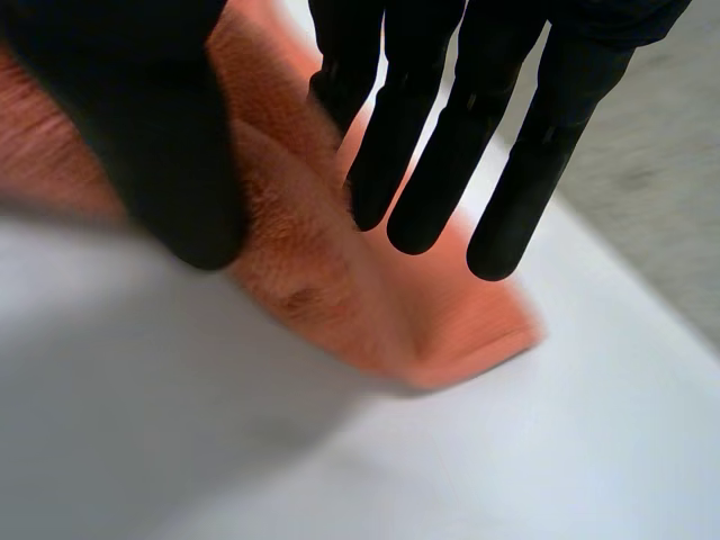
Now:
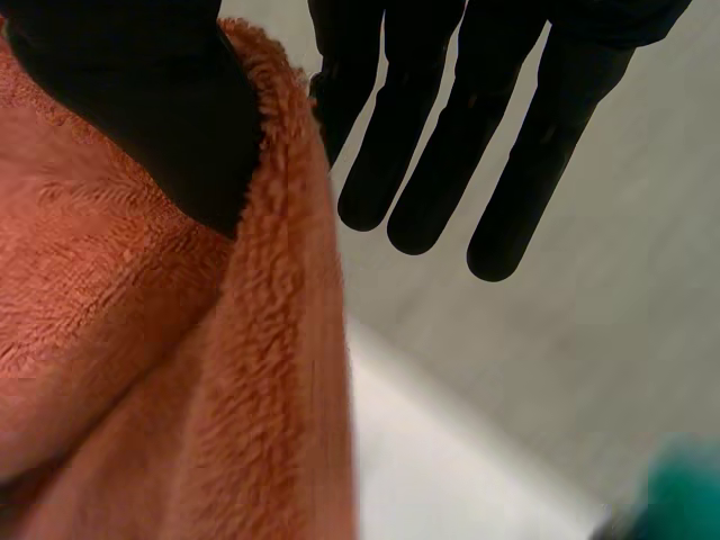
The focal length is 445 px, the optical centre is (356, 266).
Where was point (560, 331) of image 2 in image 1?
out of view
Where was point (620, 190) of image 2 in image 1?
out of view
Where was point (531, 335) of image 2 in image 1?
out of view
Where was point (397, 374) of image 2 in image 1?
[622, 239]
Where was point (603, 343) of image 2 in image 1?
out of view
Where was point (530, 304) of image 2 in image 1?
out of view
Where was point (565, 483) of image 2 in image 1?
out of view
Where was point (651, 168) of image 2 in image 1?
out of view
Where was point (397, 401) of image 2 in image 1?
[619, 266]
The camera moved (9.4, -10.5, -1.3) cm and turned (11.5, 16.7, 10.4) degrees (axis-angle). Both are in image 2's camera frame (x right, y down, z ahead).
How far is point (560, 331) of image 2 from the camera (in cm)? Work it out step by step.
In image 1: out of view, so can't triangulate
Depth by eye ≈ 52.2 cm
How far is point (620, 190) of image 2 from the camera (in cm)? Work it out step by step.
In image 1: out of view, so can't triangulate
Depth by eye ≈ 49.2 cm
